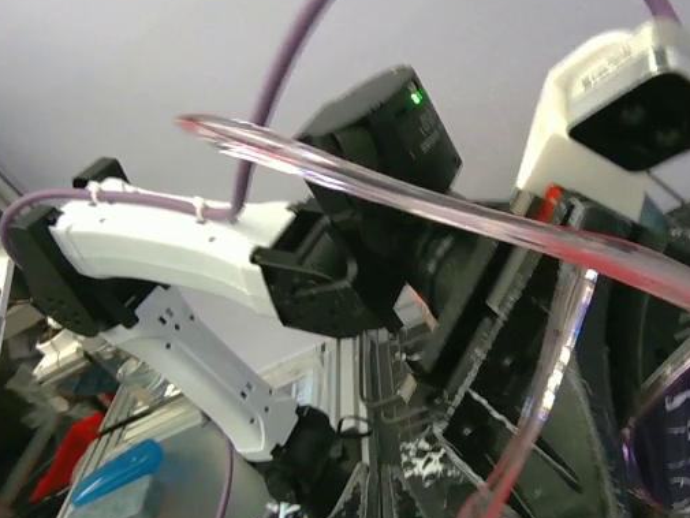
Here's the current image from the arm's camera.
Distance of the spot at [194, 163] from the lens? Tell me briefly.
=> Looks like 23.8 inches.
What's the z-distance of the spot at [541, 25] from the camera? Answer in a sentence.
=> The spot at [541, 25] sits about 23.5 inches away.
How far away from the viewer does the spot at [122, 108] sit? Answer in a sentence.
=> That's 23.6 inches.
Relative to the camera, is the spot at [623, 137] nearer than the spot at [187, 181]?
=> Yes.
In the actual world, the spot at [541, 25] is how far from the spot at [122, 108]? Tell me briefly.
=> About 18.8 inches, straight-line.
